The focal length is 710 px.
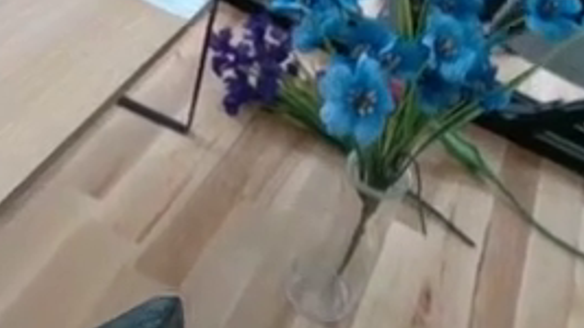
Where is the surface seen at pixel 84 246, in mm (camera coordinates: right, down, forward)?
(-156, 62, 541)

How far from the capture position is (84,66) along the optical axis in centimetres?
45.6

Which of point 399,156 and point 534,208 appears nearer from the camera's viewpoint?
point 399,156

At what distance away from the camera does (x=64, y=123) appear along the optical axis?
41.7 centimetres

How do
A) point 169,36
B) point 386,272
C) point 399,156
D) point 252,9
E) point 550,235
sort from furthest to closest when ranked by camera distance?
point 252,9
point 550,235
point 386,272
point 169,36
point 399,156

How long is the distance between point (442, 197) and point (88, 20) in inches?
14.72

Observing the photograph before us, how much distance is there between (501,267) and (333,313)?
0.19 m

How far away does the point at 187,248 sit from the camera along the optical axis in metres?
0.57

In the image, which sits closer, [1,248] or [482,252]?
[1,248]

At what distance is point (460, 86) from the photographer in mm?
372

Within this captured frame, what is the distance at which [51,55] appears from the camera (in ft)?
1.49

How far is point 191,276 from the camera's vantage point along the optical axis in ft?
1.80

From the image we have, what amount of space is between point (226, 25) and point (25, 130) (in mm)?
421

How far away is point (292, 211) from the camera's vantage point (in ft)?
2.05

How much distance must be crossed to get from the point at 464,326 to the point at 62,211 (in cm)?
34.0

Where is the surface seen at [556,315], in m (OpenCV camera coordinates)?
(0.241, 0.138, 0.622)

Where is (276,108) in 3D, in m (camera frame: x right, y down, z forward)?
(-0.014, -0.055, 0.717)

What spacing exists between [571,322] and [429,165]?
209mm

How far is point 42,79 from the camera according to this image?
0.44 metres

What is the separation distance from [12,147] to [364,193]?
213mm

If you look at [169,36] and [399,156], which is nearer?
[399,156]

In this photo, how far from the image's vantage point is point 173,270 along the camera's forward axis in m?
0.55

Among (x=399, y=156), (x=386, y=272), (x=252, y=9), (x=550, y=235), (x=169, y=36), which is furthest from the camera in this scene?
(x=252, y=9)
